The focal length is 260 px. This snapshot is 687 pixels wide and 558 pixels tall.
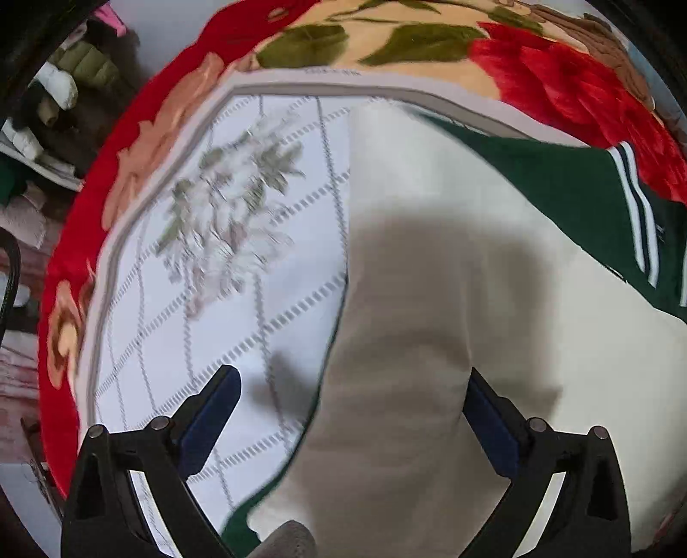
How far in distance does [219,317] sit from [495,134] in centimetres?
24.2

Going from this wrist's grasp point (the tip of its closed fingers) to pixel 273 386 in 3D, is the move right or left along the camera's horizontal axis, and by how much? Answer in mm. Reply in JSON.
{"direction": "left", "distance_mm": 38}

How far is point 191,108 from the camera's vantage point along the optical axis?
22.7 centimetres

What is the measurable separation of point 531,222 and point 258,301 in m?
0.166

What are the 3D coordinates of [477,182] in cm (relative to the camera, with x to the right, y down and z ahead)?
(7.7, -6.3, 13.1)

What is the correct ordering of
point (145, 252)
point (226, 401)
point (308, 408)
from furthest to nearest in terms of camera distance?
1. point (145, 252)
2. point (308, 408)
3. point (226, 401)

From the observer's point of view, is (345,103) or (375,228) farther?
(345,103)

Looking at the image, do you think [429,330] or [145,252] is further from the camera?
[145,252]

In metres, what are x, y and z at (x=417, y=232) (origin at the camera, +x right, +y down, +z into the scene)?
(0.035, -0.028, 0.122)

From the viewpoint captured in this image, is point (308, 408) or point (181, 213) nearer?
point (308, 408)

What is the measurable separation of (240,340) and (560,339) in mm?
180

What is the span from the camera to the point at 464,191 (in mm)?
130

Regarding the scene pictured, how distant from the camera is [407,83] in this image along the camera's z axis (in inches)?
7.13

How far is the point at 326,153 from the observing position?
0.168m

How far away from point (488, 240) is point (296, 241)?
10.9cm

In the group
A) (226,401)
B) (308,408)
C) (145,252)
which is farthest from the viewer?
(145,252)

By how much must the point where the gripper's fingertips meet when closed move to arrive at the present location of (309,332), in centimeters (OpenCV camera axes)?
(-1.9, -1.3, 0.5)

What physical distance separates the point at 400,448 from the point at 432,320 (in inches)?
2.22

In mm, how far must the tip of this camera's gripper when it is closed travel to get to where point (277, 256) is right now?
71

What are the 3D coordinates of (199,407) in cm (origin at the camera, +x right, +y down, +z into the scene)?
(-5.0, 4.0, 7.4)

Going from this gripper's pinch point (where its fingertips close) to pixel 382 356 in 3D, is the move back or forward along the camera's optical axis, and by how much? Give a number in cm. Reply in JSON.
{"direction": "back", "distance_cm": 2.4}

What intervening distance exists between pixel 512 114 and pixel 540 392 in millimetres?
222

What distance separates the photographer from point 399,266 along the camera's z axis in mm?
118

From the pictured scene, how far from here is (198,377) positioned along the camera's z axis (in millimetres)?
141

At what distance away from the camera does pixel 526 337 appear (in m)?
0.110

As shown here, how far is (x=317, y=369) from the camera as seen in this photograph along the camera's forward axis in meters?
0.131

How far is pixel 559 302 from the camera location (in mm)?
109
